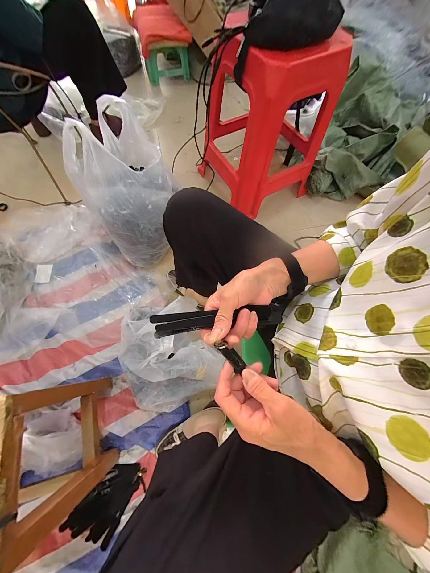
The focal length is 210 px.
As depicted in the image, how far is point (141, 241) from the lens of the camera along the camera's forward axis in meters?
0.695

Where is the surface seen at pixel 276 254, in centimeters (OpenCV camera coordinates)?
(12.1, -6.3, 40.7)

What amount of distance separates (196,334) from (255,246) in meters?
0.367

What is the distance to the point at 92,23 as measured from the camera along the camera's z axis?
721 millimetres

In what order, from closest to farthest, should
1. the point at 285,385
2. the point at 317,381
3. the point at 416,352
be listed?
the point at 416,352 → the point at 317,381 → the point at 285,385

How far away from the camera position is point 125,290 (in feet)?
2.468

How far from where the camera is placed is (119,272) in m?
0.773

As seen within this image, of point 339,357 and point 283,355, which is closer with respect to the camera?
point 339,357

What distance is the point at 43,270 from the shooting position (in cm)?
77.6

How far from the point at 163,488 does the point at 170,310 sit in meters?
0.385

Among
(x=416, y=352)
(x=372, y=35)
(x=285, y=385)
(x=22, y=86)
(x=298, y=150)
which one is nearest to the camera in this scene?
(x=416, y=352)

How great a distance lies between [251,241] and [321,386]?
0.863 ft

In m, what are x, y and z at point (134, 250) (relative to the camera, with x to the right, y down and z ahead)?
(-0.283, -0.126, 0.726)

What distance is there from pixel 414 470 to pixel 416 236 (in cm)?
19.8

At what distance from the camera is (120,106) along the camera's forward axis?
1.669 ft

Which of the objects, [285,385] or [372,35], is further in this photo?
[372,35]

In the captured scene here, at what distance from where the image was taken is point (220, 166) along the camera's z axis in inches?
32.80

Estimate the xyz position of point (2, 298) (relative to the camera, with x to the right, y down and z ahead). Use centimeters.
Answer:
(-65.2, 3.7, 63.2)

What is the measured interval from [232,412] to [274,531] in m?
0.188

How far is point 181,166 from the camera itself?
38.90 inches

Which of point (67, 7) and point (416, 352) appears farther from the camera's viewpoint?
point (67, 7)

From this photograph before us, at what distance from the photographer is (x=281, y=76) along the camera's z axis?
20.96 inches

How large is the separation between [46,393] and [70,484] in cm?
20.0
